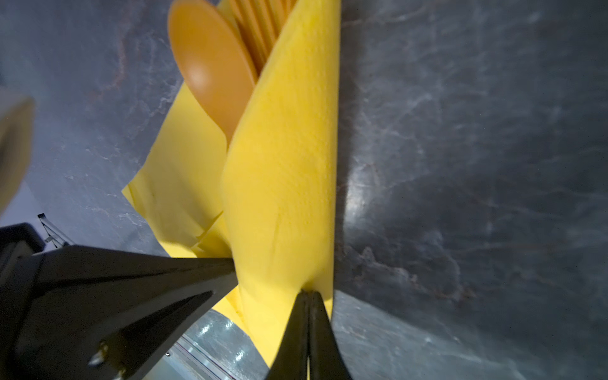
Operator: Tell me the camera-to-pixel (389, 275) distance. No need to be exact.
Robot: 86 mm.
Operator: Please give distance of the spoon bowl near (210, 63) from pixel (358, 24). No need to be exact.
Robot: 50 mm.
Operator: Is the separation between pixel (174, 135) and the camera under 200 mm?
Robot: Yes.
